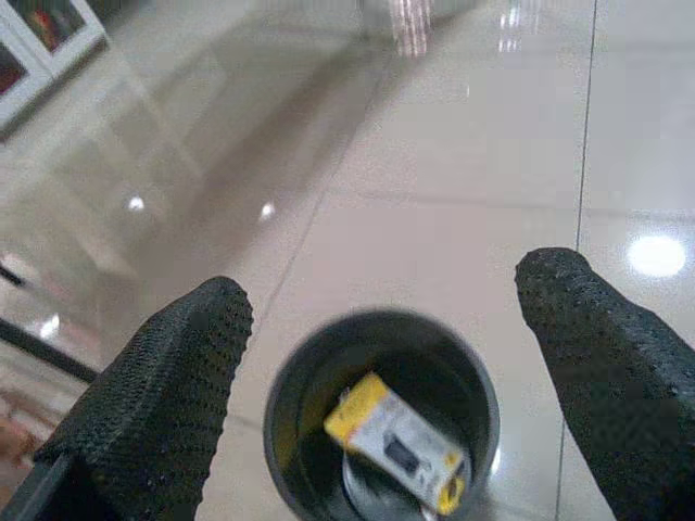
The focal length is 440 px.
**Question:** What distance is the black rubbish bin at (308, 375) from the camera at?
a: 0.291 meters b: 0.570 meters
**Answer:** b: 0.570 meters

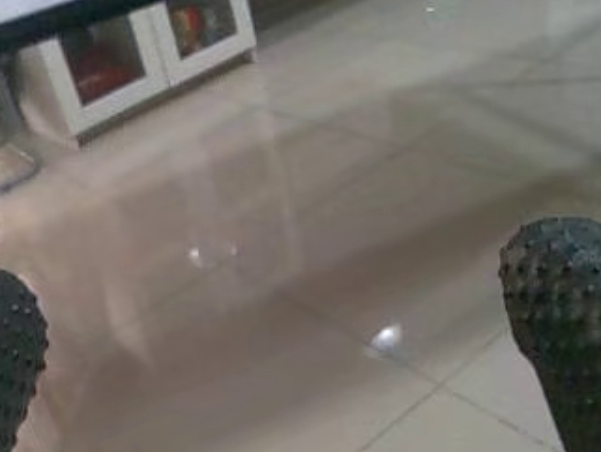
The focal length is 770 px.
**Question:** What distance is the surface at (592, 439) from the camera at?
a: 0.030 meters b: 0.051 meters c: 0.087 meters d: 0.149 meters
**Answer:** c: 0.087 meters

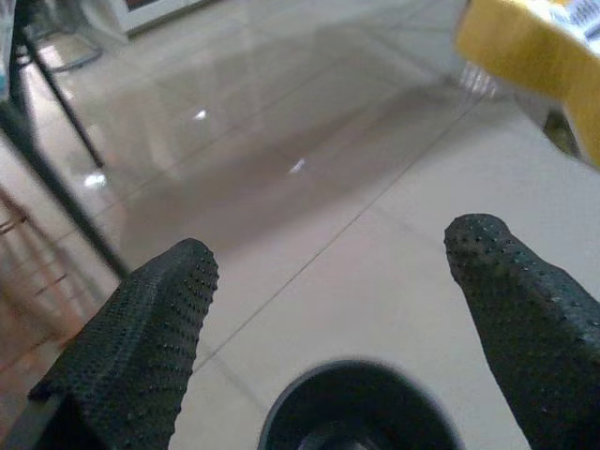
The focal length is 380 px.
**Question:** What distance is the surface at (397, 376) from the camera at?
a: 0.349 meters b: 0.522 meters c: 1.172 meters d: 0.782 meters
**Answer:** b: 0.522 meters

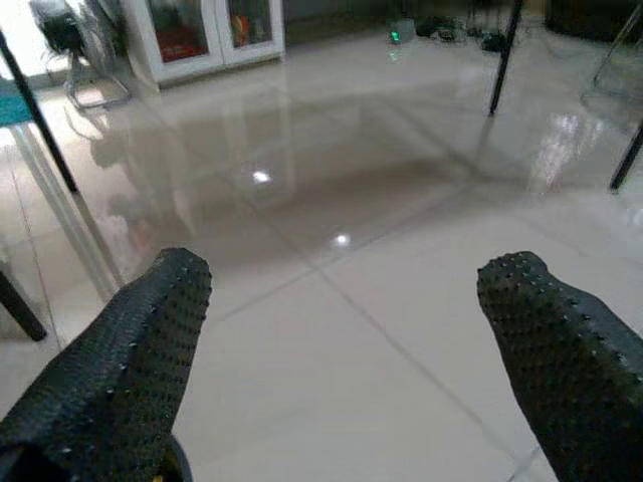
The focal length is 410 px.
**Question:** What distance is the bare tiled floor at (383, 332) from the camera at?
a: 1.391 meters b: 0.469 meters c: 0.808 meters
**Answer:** c: 0.808 meters

